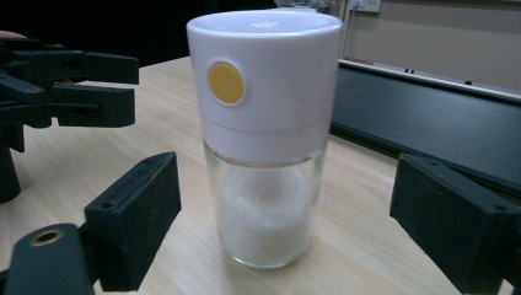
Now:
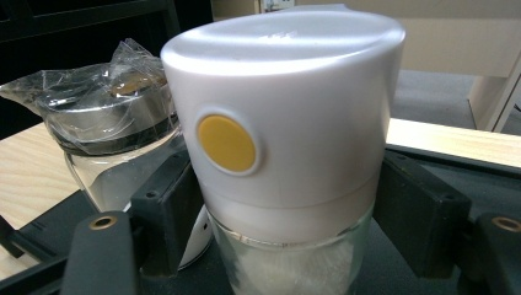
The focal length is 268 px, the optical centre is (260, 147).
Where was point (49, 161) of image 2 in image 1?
hidden
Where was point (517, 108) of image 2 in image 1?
out of view
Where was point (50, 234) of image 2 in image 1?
hidden
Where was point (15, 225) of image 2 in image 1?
hidden
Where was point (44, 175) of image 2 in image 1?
hidden
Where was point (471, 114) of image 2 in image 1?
out of view
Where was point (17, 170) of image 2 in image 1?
hidden
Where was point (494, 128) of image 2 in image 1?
out of view
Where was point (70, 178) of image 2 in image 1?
hidden
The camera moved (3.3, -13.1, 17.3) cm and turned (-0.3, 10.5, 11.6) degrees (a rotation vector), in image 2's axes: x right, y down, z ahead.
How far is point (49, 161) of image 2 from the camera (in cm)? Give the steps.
Match in image 1: hidden, so can't triangulate
Depth ≈ 28.0 cm
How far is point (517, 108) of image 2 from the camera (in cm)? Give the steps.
Match in image 1: out of view, so can't triangulate
Depth ≈ 149.9 cm
